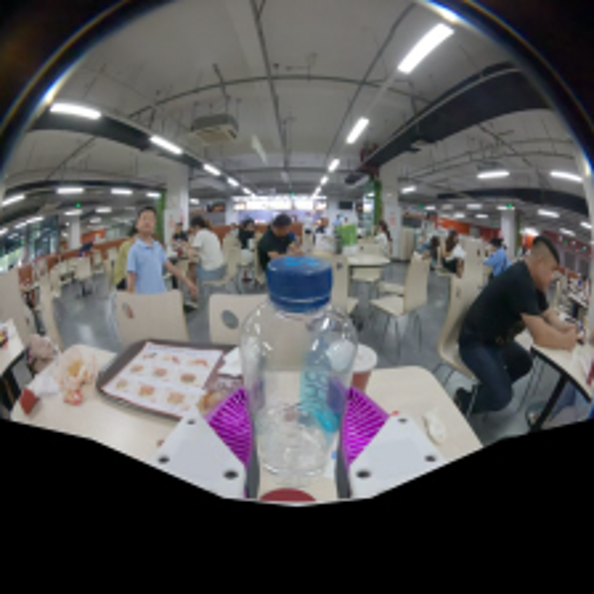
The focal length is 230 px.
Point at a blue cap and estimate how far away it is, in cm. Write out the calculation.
Position in the image: (295, 282)
Opposite edges: (269, 285), (330, 285)
Span in the image = 330 - 269 = 61 px
True span ≈ 2.4 cm
Distance from the camera = focal length · true span / span in the image = 230 · 2.4 / 61 = 9.0 cm
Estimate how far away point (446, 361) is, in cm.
105.5
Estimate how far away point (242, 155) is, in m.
5.79
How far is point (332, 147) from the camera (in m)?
5.37
